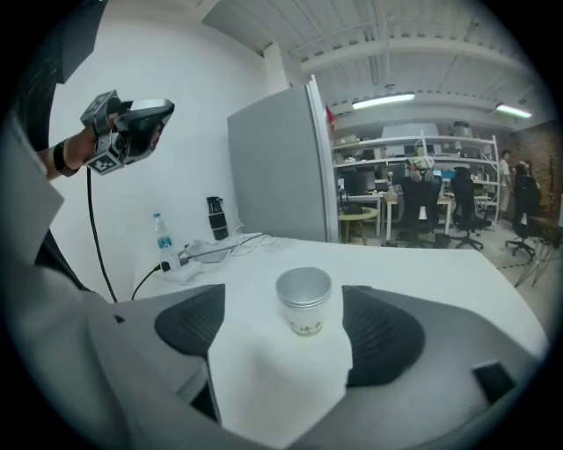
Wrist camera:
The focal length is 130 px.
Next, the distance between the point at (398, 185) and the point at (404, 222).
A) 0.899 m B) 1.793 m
A)
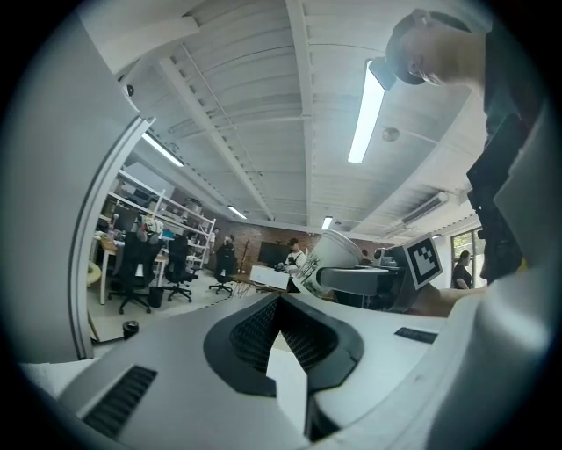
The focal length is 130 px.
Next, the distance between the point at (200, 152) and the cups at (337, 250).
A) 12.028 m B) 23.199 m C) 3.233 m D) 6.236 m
C)
